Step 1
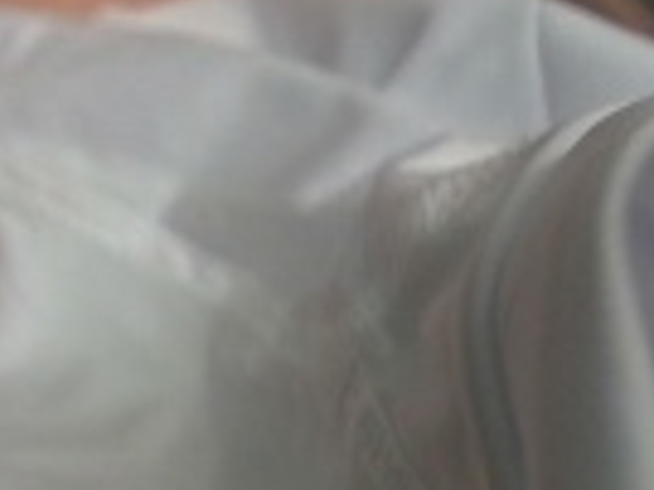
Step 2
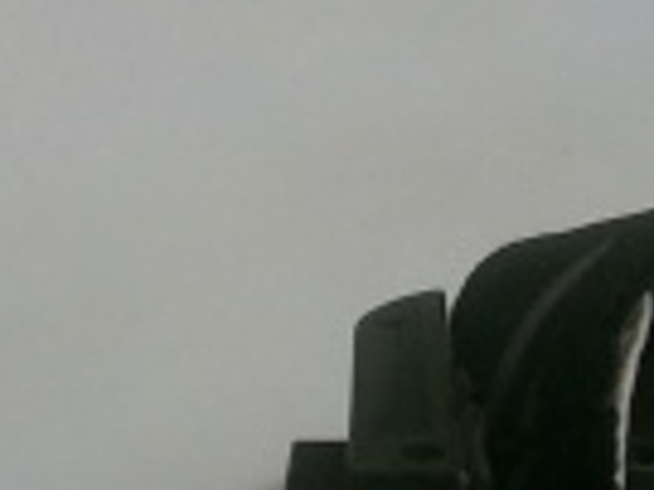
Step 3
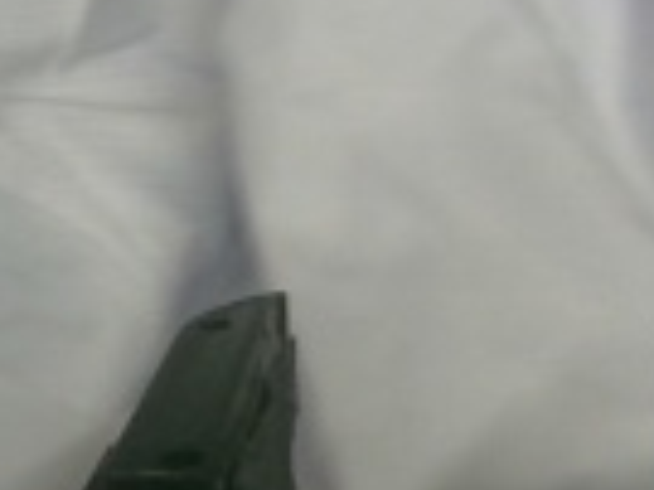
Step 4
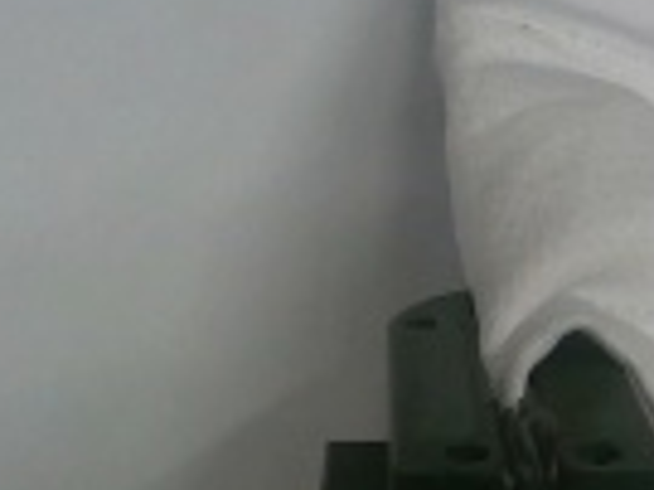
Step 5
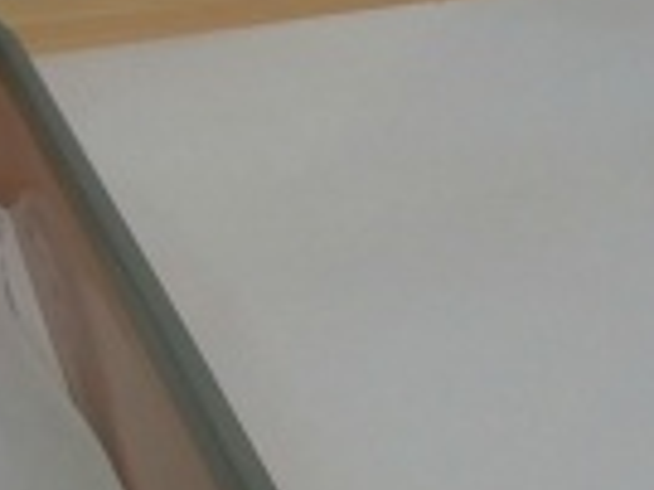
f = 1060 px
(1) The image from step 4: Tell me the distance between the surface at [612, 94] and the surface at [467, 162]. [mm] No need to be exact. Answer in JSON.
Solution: {"answer_mm": 32}
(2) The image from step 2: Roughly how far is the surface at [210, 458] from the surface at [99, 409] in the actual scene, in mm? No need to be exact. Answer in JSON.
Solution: {"answer_mm": 28}
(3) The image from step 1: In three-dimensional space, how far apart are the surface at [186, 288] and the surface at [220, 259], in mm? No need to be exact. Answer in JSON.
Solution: {"answer_mm": 8}
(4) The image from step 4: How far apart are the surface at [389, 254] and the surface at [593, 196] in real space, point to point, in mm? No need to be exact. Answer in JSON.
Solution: {"answer_mm": 33}
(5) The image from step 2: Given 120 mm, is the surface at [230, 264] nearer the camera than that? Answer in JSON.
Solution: {"answer": false}
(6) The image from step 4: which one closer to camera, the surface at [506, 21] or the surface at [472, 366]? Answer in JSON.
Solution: {"answer": "surface at [472, 366]"}
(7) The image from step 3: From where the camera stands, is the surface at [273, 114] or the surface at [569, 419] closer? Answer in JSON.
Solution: {"answer": "surface at [569, 419]"}
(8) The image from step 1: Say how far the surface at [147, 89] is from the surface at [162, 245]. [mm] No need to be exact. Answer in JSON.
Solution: {"answer_mm": 28}
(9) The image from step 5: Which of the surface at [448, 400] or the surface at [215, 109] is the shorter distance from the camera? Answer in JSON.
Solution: {"answer": "surface at [448, 400]"}
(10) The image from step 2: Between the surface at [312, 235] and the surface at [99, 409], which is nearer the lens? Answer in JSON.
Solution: {"answer": "surface at [99, 409]"}
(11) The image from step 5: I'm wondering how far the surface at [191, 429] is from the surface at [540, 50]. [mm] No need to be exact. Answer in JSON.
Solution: {"answer_mm": 335}
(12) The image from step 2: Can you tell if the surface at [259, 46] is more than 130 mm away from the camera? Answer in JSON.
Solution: {"answer": true}
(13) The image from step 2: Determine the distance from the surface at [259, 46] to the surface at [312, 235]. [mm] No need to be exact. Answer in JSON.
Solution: {"answer_mm": 80}
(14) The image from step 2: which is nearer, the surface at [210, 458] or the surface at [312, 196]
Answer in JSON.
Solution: {"answer": "surface at [210, 458]"}
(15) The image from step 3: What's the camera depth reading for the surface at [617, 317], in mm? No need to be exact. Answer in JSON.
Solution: {"answer_mm": 173}
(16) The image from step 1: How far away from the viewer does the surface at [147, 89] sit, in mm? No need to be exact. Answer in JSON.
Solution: {"answer_mm": 187}
